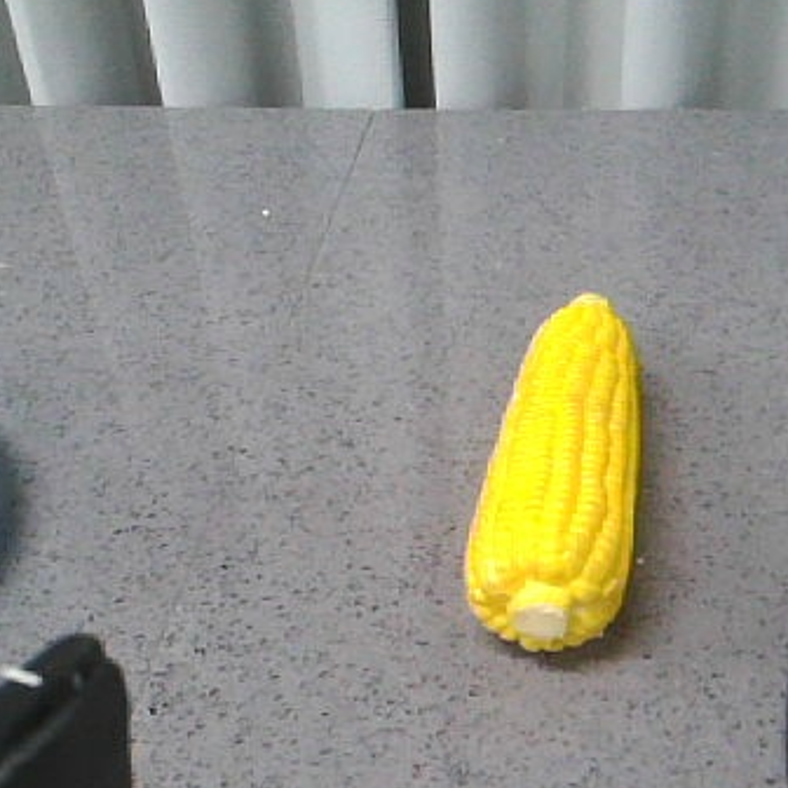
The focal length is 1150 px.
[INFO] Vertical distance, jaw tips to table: 0.185 meters.
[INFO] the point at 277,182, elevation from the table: 0.000 meters.
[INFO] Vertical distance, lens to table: 0.280 meters.
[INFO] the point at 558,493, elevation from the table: 0.047 meters.
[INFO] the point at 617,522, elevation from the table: 0.039 meters.
